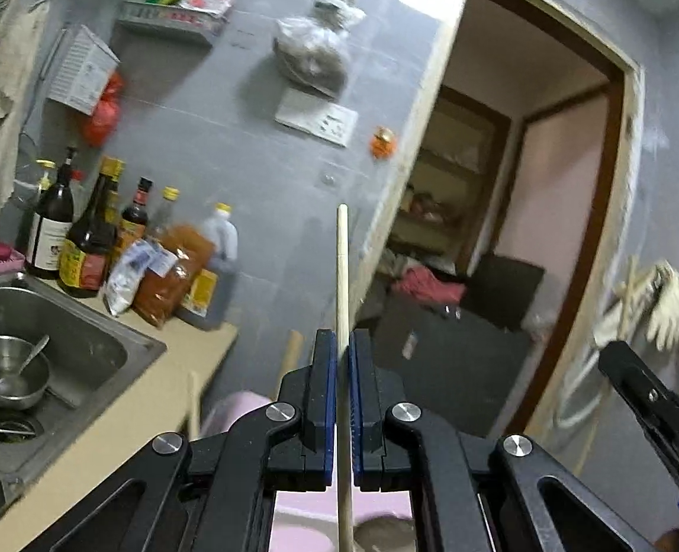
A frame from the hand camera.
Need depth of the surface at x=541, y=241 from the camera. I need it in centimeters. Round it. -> 149 centimeters
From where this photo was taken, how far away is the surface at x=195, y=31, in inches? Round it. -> 24 inches
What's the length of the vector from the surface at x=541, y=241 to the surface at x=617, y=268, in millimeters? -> 631 millimeters
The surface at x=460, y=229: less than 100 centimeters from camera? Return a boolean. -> false
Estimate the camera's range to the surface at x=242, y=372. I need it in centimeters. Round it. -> 83 centimeters
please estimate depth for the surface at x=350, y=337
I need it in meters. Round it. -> 0.12 meters
